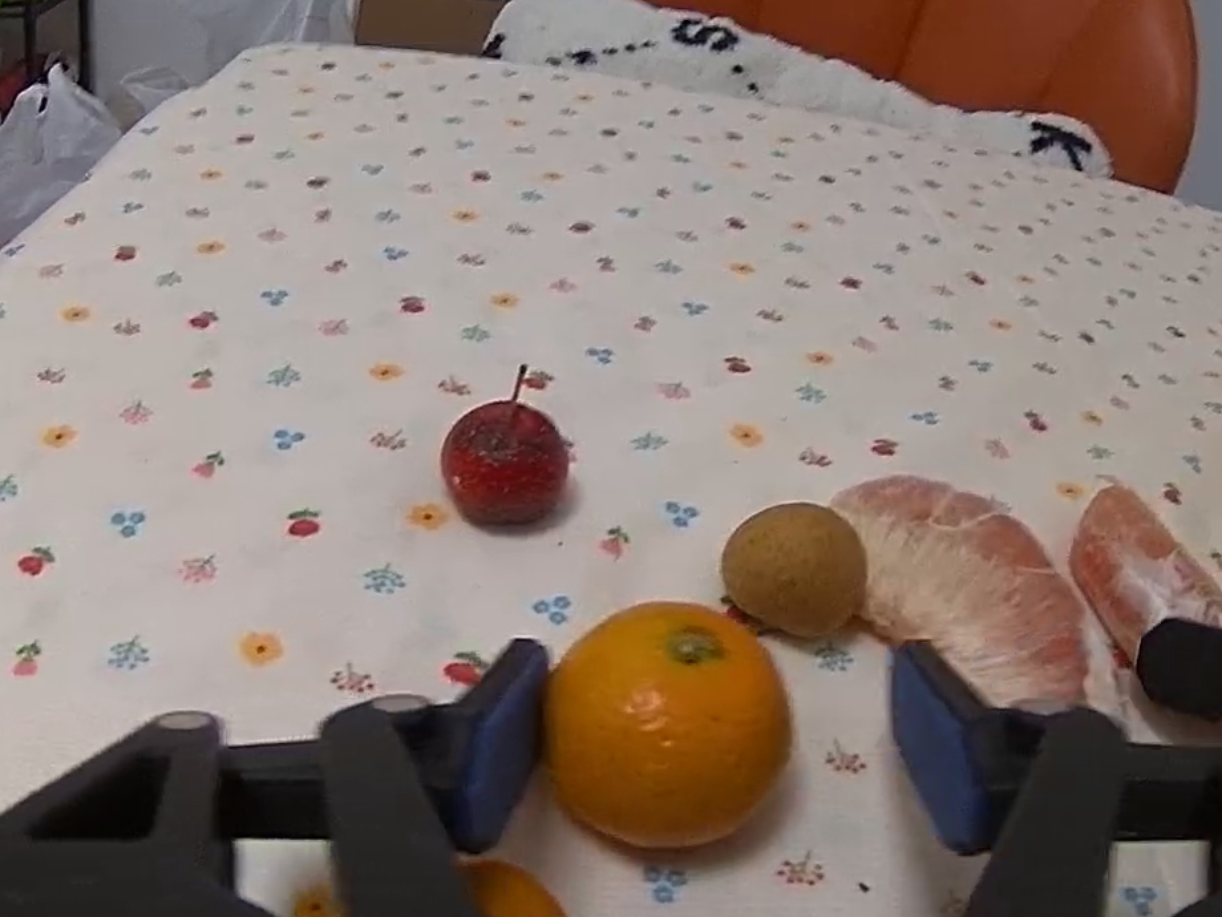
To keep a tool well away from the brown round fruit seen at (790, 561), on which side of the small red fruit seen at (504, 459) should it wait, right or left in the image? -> Left.
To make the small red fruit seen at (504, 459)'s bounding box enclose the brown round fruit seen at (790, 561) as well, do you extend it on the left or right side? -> Right.
